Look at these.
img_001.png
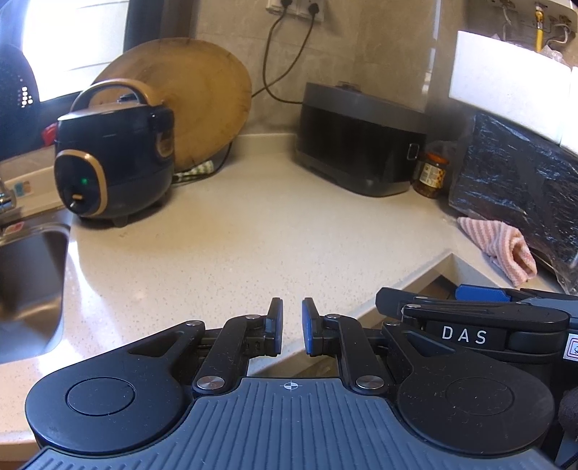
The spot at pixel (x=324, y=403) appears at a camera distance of 53 mm.
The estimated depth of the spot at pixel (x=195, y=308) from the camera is 254 mm.
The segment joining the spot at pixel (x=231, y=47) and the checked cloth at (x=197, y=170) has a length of 361 mm.
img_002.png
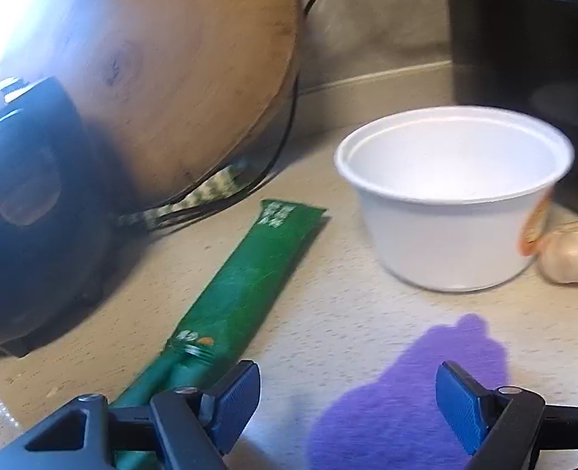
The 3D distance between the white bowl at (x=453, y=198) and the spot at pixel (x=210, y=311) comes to 165 mm.
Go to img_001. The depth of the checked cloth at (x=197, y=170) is 538 mm.
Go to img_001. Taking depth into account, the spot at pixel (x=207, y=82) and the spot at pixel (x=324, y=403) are 627 mm apart.
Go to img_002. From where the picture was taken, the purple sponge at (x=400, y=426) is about 196 mm away.
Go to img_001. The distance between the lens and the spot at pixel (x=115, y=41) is 449 mm.
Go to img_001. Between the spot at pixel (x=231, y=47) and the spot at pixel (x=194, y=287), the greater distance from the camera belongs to the spot at pixel (x=231, y=47).
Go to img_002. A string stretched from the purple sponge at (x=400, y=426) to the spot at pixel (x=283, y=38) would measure 339 mm.
